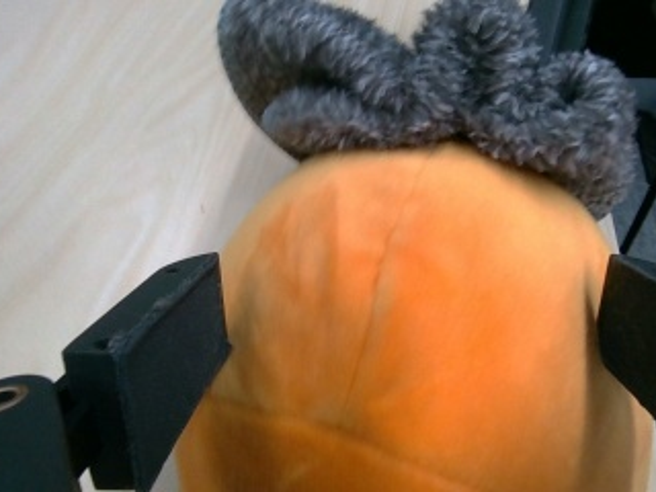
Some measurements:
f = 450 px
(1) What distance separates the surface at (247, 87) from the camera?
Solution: About 12.9 cm from the camera.
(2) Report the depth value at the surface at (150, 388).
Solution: Its depth is about 6.8 cm.
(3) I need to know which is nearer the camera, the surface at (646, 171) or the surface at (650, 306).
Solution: The surface at (650, 306) is nearer.
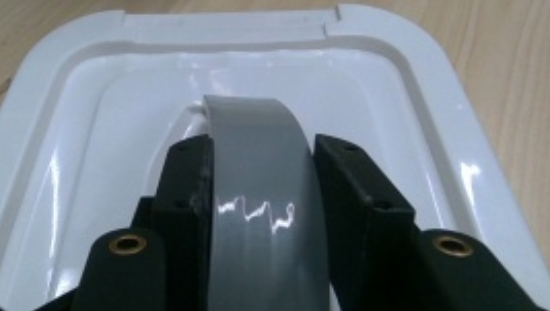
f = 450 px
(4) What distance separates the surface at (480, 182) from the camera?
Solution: About 15.8 cm from the camera.
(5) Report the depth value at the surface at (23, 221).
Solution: Its depth is about 14.4 cm.
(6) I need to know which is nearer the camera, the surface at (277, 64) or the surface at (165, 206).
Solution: The surface at (165, 206) is nearer.
